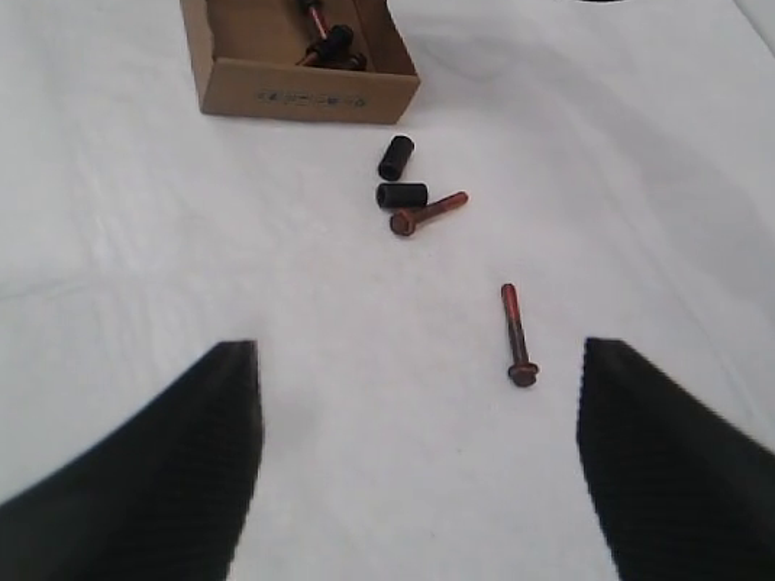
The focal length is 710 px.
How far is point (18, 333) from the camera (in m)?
0.37
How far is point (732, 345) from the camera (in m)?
0.57
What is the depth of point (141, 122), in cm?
46.9
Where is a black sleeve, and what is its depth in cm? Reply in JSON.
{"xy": [312, 3], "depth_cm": 56.6}
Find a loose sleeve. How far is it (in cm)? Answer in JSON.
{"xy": [394, 155], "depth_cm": 52.2}
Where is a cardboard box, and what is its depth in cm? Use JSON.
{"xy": [297, 96], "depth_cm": 49.9}
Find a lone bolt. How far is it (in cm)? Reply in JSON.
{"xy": [513, 336], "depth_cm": 48.1}
